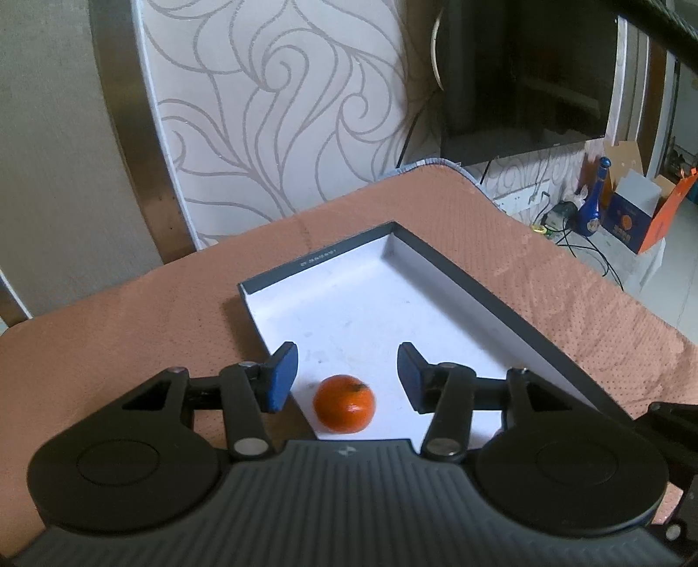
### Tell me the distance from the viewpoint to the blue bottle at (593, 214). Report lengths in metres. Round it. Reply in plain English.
Relative to the camera, the blue bottle at (593, 214) sits at a depth of 0.93m.

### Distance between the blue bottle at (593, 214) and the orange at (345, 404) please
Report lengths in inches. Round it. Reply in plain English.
In the real scene, the blue bottle at (593, 214) and the orange at (345, 404) are separated by 47in, point to point.

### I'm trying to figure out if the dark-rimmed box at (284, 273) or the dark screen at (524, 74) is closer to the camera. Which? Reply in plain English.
Of the dark-rimmed box at (284, 273) and the dark screen at (524, 74), nearest the camera position is the dark-rimmed box.

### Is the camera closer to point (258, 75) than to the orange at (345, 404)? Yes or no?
no

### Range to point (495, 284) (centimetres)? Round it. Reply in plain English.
From where the picture was taken, point (495, 284) is about 32cm away.

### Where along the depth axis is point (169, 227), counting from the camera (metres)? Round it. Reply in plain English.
From the viewpoint of this photo, point (169, 227) is 0.40m away.

